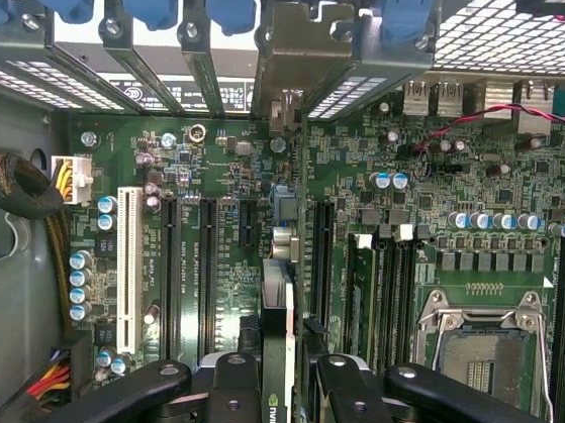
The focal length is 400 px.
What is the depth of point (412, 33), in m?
0.097
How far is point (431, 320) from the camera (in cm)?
21.9
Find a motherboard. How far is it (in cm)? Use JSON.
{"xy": [421, 251], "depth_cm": 21.8}
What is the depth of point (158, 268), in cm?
21.0
